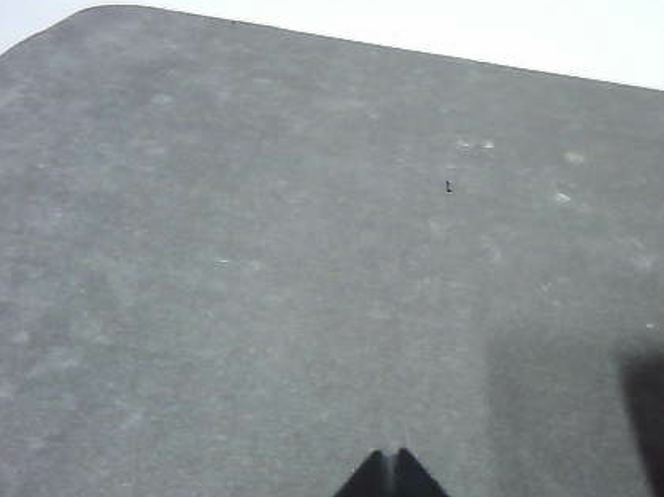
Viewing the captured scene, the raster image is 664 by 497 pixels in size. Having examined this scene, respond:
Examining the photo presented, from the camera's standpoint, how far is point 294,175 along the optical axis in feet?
1.542

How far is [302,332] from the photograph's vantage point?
0.336 meters

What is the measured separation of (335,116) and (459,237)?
179 mm

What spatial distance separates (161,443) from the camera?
0.273 meters

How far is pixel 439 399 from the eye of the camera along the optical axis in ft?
1.002

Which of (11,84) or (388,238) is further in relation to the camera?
(11,84)

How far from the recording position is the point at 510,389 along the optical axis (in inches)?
12.41

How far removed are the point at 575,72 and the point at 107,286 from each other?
545 millimetres

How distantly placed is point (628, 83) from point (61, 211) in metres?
0.563

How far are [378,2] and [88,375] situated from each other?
0.527 metres

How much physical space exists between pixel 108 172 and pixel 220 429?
0.218m

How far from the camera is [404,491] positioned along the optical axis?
0.353 feet

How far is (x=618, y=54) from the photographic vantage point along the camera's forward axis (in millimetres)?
705

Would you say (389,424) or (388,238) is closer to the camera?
(389,424)

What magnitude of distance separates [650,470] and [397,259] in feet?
0.565

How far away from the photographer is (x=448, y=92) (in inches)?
25.09

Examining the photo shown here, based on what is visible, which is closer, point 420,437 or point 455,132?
point 420,437

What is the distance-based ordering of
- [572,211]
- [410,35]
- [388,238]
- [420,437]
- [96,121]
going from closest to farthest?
[420,437], [388,238], [572,211], [96,121], [410,35]

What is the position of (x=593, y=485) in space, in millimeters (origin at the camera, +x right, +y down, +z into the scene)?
(102, 93, 271)

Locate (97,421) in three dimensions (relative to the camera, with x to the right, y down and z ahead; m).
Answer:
(-0.088, 0.066, 0.280)

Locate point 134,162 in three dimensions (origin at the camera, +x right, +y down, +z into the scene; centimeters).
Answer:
(-12.0, -5.2, 46.0)

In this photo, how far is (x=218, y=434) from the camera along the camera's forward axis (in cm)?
27.9

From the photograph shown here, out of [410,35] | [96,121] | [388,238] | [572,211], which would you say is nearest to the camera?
[388,238]
